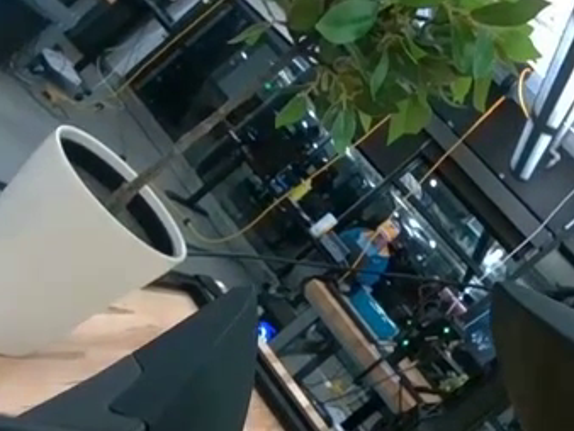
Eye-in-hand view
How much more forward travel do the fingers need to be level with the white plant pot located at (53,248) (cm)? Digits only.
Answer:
24.1
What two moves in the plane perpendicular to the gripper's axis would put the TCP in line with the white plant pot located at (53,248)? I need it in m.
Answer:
0.191 to the left / 0.093 down
